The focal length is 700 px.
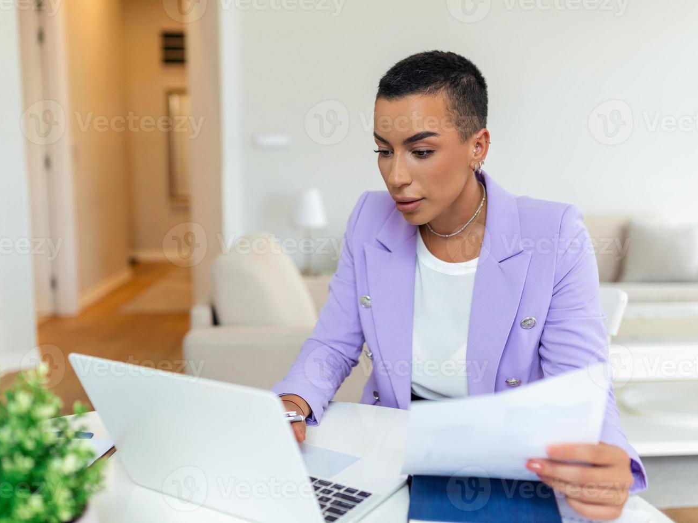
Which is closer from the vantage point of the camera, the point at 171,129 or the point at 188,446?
the point at 188,446

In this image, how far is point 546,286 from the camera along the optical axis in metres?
1.28

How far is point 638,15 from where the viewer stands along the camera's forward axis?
15.0ft

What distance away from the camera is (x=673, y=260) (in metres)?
4.24

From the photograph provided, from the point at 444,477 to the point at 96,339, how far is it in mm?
4106

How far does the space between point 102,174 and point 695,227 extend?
4.88 metres

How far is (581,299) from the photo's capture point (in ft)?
4.15

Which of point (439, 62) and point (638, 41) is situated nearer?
point (439, 62)

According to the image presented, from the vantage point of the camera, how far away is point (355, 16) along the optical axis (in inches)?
175

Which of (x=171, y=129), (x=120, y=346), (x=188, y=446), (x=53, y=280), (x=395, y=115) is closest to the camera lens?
(x=188, y=446)

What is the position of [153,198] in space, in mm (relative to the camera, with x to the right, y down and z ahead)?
(-2317, -742, 8347)

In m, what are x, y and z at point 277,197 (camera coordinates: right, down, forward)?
(-0.47, -0.42, 4.59)

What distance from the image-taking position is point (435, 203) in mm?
1301

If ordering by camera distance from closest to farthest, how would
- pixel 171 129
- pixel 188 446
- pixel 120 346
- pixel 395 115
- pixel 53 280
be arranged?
pixel 188 446 < pixel 395 115 < pixel 120 346 < pixel 53 280 < pixel 171 129

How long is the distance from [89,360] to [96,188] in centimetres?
574

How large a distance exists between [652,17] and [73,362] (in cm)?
469

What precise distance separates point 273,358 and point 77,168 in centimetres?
395

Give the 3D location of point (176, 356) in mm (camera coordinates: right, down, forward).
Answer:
(-1041, 575, 4257)

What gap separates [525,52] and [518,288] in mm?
3647

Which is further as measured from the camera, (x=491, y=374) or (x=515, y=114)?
(x=515, y=114)

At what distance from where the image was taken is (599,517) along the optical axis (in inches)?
33.5

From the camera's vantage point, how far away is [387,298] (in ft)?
4.63

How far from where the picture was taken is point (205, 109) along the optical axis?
503cm
